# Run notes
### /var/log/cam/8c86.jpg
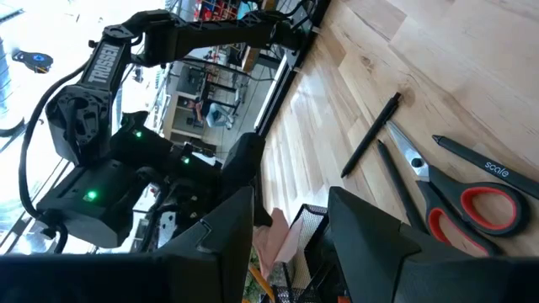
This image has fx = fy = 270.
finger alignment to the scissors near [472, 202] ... right 15.8cm, then down 6.1cm
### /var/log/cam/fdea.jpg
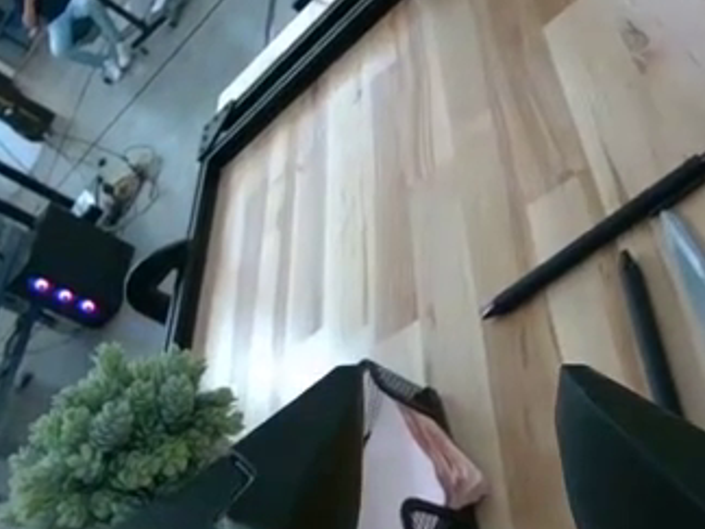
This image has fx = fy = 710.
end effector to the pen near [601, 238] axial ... 24.8cm
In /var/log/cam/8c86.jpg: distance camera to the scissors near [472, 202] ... 22.7cm
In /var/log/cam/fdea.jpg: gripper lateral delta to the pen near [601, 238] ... right 8.6cm
